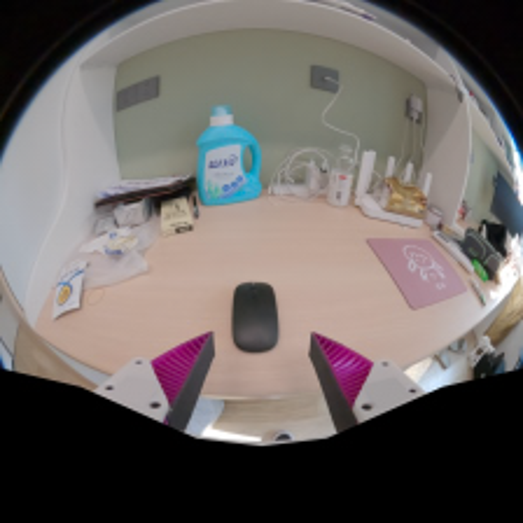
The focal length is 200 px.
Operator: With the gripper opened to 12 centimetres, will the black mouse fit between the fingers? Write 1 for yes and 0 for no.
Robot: 1
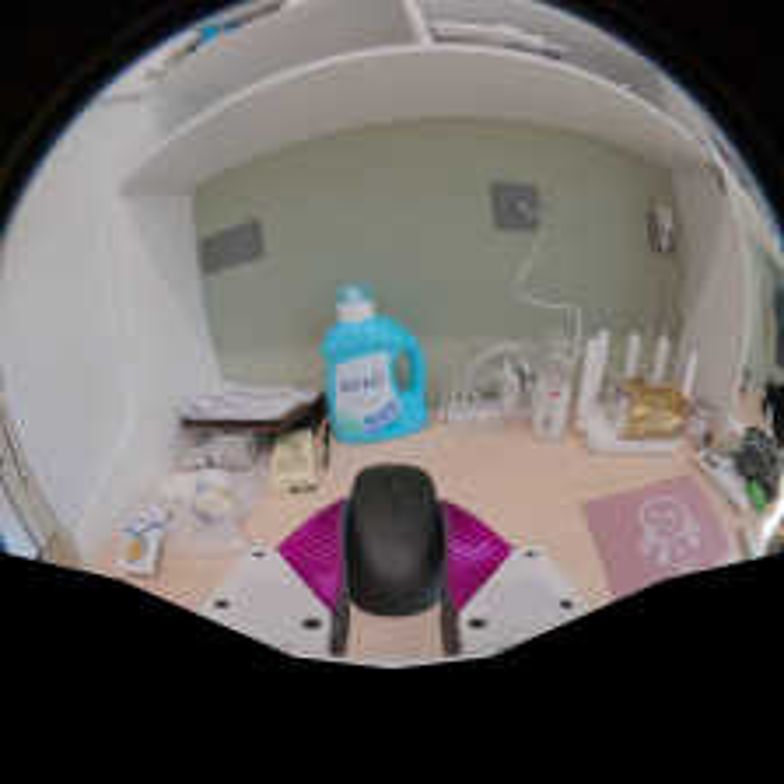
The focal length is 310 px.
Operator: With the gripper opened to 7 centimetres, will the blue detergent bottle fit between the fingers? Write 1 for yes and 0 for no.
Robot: 0
